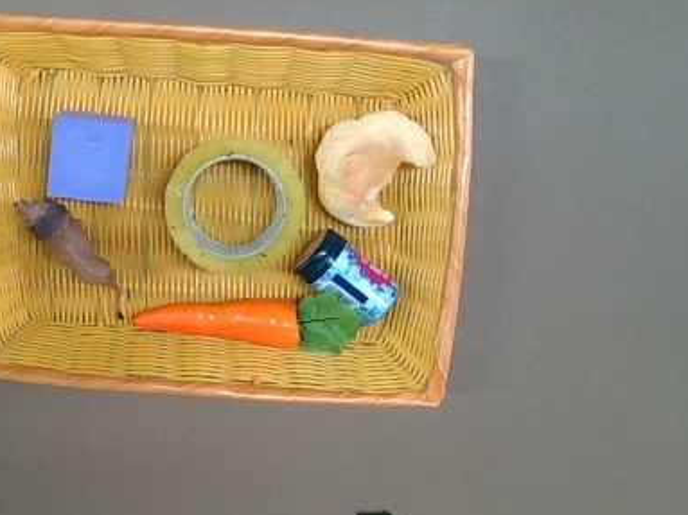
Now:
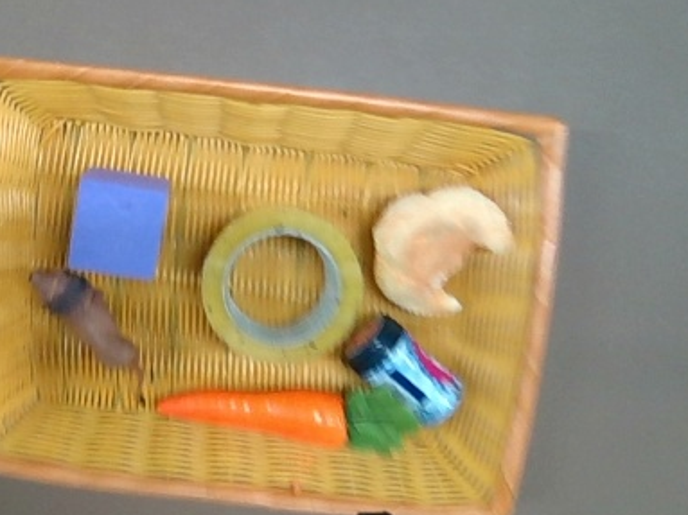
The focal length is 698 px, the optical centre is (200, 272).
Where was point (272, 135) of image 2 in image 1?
[222, 74]
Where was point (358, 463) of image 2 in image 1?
[311, 360]
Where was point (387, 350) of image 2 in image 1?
[330, 259]
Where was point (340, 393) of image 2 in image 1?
[293, 300]
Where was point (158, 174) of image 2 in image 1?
[125, 114]
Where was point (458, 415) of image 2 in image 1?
[395, 312]
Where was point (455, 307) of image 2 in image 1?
[387, 218]
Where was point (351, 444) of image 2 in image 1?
[303, 342]
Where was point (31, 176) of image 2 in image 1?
[13, 120]
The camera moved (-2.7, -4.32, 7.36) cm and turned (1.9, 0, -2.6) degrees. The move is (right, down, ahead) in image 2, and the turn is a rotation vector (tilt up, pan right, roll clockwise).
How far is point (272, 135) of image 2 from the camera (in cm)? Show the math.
Match in image 1: (222, 74)
Lens distortion: small
With the camera's turn undone = (222, 74) rotated by (-1.9, 0, 2.6) degrees = (230, 100)
Disparity in x = 230 - 272 = -42 px
Pixels from centre = 230 - 200 = 30 px
Depth = (focal length * move right - pixels from centre * move ahead) / disparity = (698 * (-2.7) - 30 * 7.36) / (-42) = (-1884.6 - 220.8) / (-42) = -2105.4 / (-42) = 50.1 cm
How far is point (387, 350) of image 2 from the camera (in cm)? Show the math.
Match in image 1: (330, 259)
Lens distortion: small
With the camera's turn undone = (330, 259) rotated by (-1.9, 0, 2.6) degrees = (330, 288)
Disparity in y = 288 - 350 = -62 px
Pixels from centre = 288 - 272 = 16 px
Depth = (focal length * move down - pixels from centre * move ahead) / disparity = (698 * (-4.32) - 16 * 7.36) / (-62) = (-3015.36 - 117.76) / (-62) = -3133.12 / (-62) = 50.5 cm
